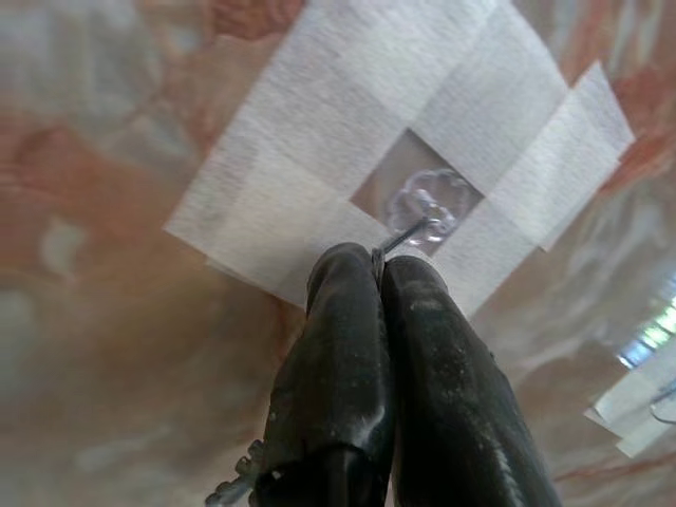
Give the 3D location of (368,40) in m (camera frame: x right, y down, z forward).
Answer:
(0.007, -0.044, 0.089)

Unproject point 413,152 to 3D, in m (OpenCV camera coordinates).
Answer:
(0.019, -0.025, 0.106)

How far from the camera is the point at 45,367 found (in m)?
0.10

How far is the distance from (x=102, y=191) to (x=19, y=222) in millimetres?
17

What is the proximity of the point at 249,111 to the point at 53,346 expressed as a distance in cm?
7.3

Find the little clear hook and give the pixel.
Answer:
[428,204]

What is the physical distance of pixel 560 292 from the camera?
148 mm

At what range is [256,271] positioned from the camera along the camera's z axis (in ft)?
0.35

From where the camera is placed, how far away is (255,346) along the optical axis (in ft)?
0.40

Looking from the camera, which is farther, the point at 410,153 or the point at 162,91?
the point at 410,153

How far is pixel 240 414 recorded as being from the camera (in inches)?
5.23

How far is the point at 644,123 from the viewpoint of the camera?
12.1cm

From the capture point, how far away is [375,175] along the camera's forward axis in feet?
0.35

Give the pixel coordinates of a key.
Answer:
(235,489)

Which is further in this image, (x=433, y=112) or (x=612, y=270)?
(x=612, y=270)

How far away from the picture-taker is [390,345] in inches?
2.67

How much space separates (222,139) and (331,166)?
0.03 metres
